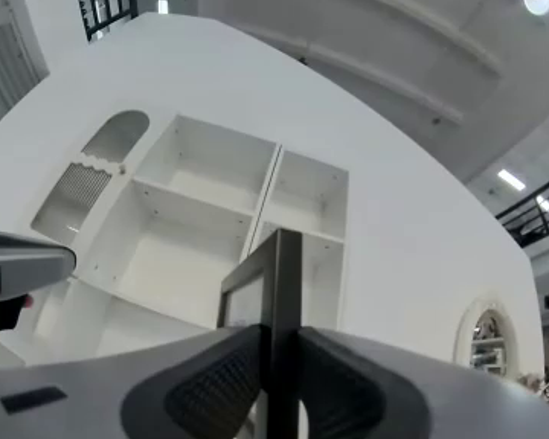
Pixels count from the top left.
| pixel x=342, y=54 depth from viewpoint (metres) | 3.403 |
| pixel x=168, y=110 distance from viewpoint (metres) | 0.757 |
| farther of pixel x=220, y=108 and pixel x=467, y=98 | pixel x=467, y=98 |
